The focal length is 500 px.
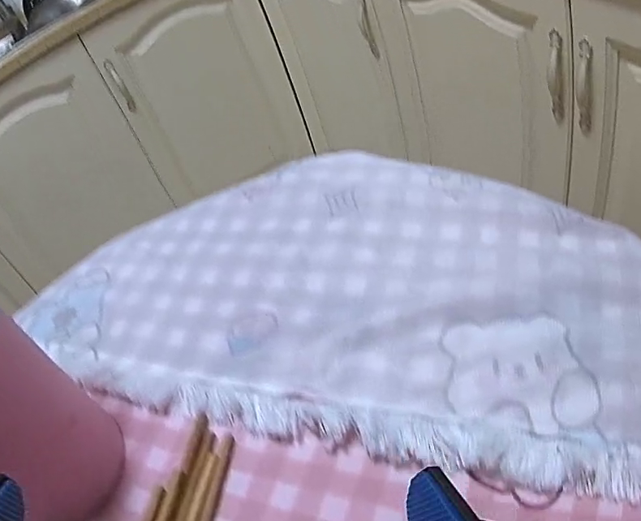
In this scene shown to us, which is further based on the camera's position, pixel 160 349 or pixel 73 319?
pixel 73 319

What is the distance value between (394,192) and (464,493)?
0.20m

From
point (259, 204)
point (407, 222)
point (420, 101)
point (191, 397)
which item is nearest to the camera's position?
point (191, 397)

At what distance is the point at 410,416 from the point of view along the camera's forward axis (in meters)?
0.21

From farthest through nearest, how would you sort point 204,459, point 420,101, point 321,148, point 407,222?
point 321,148 → point 420,101 → point 407,222 → point 204,459

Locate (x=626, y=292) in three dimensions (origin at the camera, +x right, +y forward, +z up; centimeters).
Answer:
(16.8, 23.5, -1.0)

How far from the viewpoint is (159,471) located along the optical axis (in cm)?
22.7

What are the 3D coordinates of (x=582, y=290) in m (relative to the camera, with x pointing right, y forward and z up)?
(0.142, 0.243, -0.010)

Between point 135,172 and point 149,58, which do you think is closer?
point 149,58

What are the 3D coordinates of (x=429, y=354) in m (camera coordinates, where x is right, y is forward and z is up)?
(0.054, 0.240, -0.044)

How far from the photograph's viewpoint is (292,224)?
0.33m

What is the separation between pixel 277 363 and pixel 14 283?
1.09m

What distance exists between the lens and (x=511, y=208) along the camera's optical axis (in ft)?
0.97

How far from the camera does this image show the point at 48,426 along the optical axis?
18.7 cm

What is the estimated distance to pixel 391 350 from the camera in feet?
0.81

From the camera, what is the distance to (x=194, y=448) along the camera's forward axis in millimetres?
228

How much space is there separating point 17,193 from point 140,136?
32.1 cm

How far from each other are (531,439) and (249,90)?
1201mm

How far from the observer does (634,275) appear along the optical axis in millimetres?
241

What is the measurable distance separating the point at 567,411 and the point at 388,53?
0.86 m

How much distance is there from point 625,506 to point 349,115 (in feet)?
3.68

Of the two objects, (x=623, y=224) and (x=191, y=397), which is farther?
(x=623, y=224)

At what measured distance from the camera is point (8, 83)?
871mm
